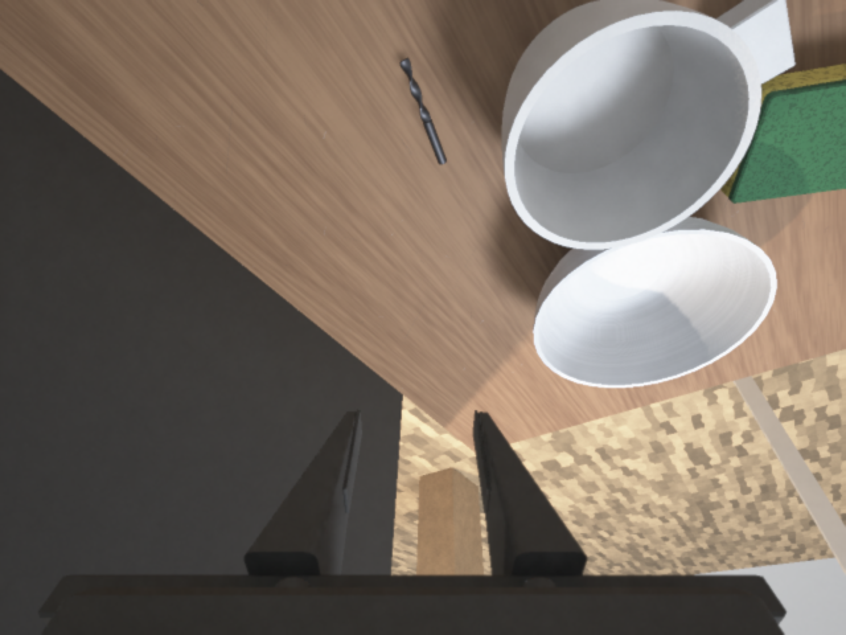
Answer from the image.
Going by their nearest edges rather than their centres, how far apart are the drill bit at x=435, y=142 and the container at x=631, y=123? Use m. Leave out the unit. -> 0.04
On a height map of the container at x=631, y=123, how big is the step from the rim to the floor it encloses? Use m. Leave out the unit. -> 0.06
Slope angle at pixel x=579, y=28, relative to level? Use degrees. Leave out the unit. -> 87
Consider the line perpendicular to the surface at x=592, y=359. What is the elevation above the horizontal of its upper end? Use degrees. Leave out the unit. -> 22
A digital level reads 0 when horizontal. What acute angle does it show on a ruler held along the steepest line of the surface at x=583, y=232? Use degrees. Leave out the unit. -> 88
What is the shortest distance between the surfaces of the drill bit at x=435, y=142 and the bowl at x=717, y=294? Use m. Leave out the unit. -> 0.10
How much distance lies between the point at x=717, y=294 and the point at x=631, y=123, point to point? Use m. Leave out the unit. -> 0.15
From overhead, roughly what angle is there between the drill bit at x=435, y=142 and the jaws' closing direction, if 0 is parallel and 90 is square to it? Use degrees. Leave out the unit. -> 67
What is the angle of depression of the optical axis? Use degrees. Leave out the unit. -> 44
